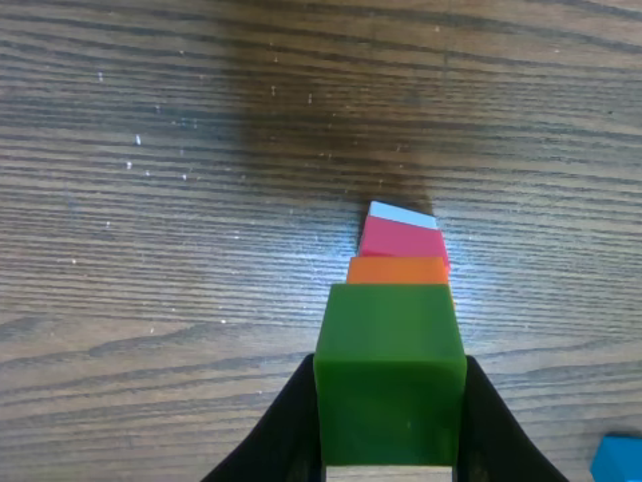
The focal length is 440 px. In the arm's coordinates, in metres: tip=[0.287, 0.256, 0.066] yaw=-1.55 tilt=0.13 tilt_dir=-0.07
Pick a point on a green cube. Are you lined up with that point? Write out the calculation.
Green cube: pixel (389, 340)
Where the gripper would land: (388, 380)
Gap right in the picture ≈ 0.000 m
Gap up in the picture ≈ 0.017 m
Picture right, in the arm's axes = (cos(yaw), sin(yaw)) = (cos(-1.55), sin(-1.55)) = (0.021, -1.000)
Picture up, in the arm's axes = (-sin(yaw), cos(yaw)) = (1.000, 0.021)
Move = gap right × picture right + gap up × picture up = 0.000 × (0.021, -1.000) + 0.017 × (1.000, 0.021) = (0.017, 0.000) m
New position = tip + move = (0.287, 0.256) + (0.017, 0.000) = (0.304, 0.256) m
Length of the move = √(0.017² + 0.000²) = 0.017 m
Lined up (within 0.02 m)? 0.017 < 0.02, so yes
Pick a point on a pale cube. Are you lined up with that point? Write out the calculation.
Pale cube: pixel (401, 214)
Where the gripper would land: (388, 380)
Gap right in the picture ≈ 0.004 m
Gap up in the picture ≈ 0.016 m
Picture right, in the arm's axes = (cos(yaw), sin(yaw)) = (cos(-1.55), sin(-1.55)) = (0.021, -1.000)
Picture up, in the arm's axes = (-sin(yaw), cos(yaw)) = (1.000, 0.021)
Move = gap right × picture right + gap up × picture up = 0.004 × (0.021, -1.000) + 0.016 × (1.000, 0.021) = (0.016, -0.004) m
New position = tip + move = (0.287, 0.256) + (0.016, -0.004) = (0.303, 0.252) m
Length of the move = √(0.016² + (-0.004)²) = 0.016 m
Lined up (within 0.02 m)? 0.016 < 0.02, so yes
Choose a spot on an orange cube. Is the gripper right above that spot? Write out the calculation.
Orange cube: pixel (399, 271)
Where the gripper would land: (388, 380)
Gap right in the picture ≈ 0.002 m
Gap up in the picture ≈ 0.016 m
Picture right, in the arm's axes = (cos(yaw), sin(yaw)) = (cos(-1.55), sin(-1.55)) = (0.021, -1.000)
Picture up, in the arm's axes = (-sin(yaw), cos(yaw)) = (1.000, 0.021)
Move = gap right × picture right + gap up × picture up = 0.002 × (0.021, -1.000) + 0.016 × (1.000, 0.021) = (0.016, -0.002) m
New position = tip + move = (0.287, 0.256) + (0.016, -0.002) = (0.303, 0.254) m
Length of the move = √(0.016² + (-0.002)²) = 0.016 m
Lined up (within 0.02 m)? 0.016 < 0.02, so yes
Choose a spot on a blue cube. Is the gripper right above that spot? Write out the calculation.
Blue cube: pixel (630, 459)
Where the gripper would land: (388, 380)
Gap right in the picture ≈ 0.118 m
Gap up in the picture ≈ -0.105 m
Picture right, in the arm's axes = (cos(yaw), sin(yaw)) = (cos(-1.55), sin(-1.55)) = (0.021, -1.000)
Picture up, in the arm's axes = (-sin(yaw), cos(yaw)) = (1.000, 0.021)
Move = gap right × picture right + gap up × picture up = 0.118 × (0.021, -1.000) + (-0.105) × (1.000, 0.021) = (-0.103, -0.120) m
New position = tip + move = (0.287, 0.256) + (-0.103, -0.120) = (0.184, 0.136) m
Length of the move = √((-0.103)² + (-0.120)²) = 0.158 m
Lined up (within 0.02 m)? 0.158 ≥ 0.02, so no
